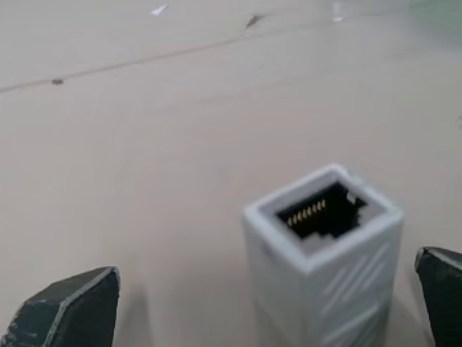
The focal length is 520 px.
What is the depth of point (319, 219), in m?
0.085
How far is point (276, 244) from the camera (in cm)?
8.0
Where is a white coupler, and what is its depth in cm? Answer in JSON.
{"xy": [322, 273], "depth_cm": 7.7}
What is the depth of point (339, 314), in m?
0.084
